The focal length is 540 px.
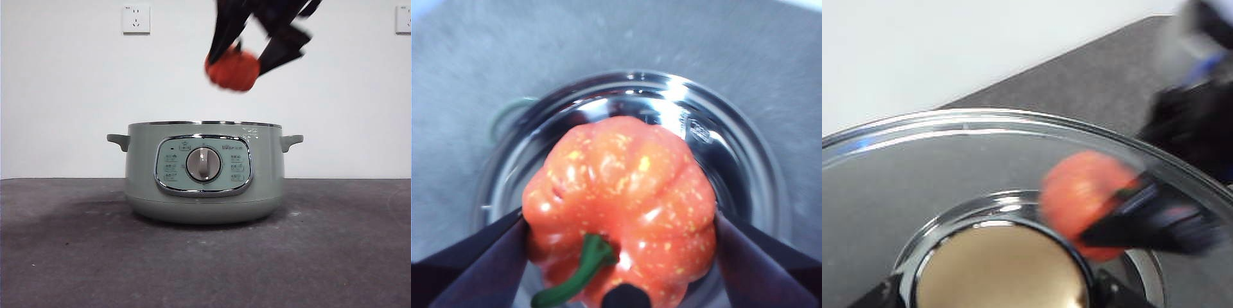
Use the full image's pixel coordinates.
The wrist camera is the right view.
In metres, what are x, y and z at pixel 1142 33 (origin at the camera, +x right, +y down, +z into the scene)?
(0.234, -0.247, 1.138)

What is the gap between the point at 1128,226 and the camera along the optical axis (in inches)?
9.43

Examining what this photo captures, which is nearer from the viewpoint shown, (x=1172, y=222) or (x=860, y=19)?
(x=1172, y=222)

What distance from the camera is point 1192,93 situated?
343 mm

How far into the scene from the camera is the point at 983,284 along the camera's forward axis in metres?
0.112

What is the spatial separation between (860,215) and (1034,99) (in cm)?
75.0

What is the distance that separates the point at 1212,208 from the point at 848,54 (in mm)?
661

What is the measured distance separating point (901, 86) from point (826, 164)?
67.2cm

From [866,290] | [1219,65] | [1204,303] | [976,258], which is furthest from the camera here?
[1204,303]

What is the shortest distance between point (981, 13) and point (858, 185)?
0.722 m

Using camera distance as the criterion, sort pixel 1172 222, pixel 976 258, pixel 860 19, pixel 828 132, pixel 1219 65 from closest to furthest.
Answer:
pixel 976 258, pixel 1172 222, pixel 1219 65, pixel 860 19, pixel 828 132

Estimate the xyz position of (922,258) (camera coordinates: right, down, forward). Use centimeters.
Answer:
(-2.3, 2.3, 11.5)

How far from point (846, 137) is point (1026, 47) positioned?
802 mm

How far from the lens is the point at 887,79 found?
0.845 meters

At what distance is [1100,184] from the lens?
0.244 m

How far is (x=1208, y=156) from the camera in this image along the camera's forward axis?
12.75 inches

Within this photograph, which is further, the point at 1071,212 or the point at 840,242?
the point at 1071,212

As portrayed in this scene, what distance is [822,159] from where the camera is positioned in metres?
0.218

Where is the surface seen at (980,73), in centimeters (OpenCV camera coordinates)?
(-8.4, -14.2, 96.1)

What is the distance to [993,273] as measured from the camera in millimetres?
113

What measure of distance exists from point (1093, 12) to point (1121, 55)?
3.85 inches

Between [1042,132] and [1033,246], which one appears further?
[1042,132]

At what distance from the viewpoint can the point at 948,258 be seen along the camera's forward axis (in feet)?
0.378
